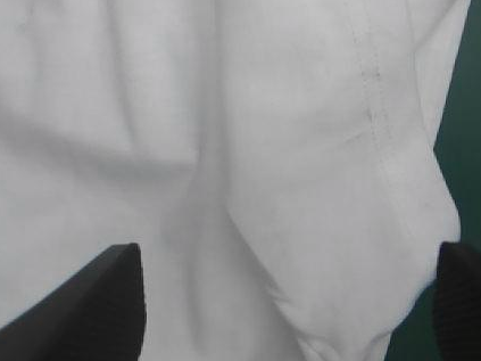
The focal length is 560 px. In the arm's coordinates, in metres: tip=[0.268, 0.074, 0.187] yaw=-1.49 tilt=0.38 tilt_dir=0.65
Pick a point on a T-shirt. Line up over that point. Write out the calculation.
T-shirt: at (88, 59)
Spot straight below the gripper: (335, 207)
Error right in the picture ≈ -0.111 m
Error up in the picture ≈ 0.058 m
Picture right, in the arm's axes = (cos(yaw), sin(yaw)) = (cos(-1.49), sin(-1.49)) = (0.081, -0.997)
Picture up, in the arm's axes = (-sin(yaw), cos(yaw)) = (0.997, 0.081)
Move = error right × picture right + error up × picture up = -0.111 × (0.081, -0.997) + 0.058 × (0.997, 0.081) = (0.049, 0.115) m
Target = tip + move = (0.268, 0.074) + (0.049, 0.115) = (0.317, 0.189) m
Distance to move = √(0.049² + 0.115²) = 0.125 m
Lined up to begin with (within 0.02 m)? 0.125 ≥ 0.02, so no
